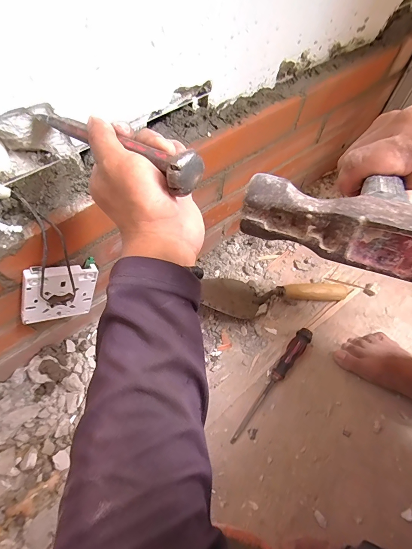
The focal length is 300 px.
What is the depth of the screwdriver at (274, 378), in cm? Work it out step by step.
Edge pixels: (310, 330), (230, 442)
Physical size parallel to the image plane ~ 23.2 cm
Size in the image = sqrt((310 - 230)**2 + (442 - 330)**2) = 138 px
Distance from the camera = focal length * physical size / size in the image = 300 * 23.2 / 138 = 50.4 cm
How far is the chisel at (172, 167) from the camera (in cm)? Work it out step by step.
Edge pixels: (41, 115), (186, 196)
Physical size parallel to the image plane ~ 12.9 cm
Size in the image = sqrt((186 - 41)**2 + (196 - 115)**2) = 166 px
Distance from the camera = focal length * physical size / size in the image = 300 * 12.9 / 166 = 23.3 cm
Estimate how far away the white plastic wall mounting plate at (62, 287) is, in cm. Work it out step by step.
Edge pixels: (21, 294), (93, 294)
Physical size parallel to the image plane ~ 9.7 cm
Size in the image = 93 - 21 = 72 px
Distance from the camera = focal length * physical size / size in the image = 300 * 9.7 / 72 = 40.4 cm
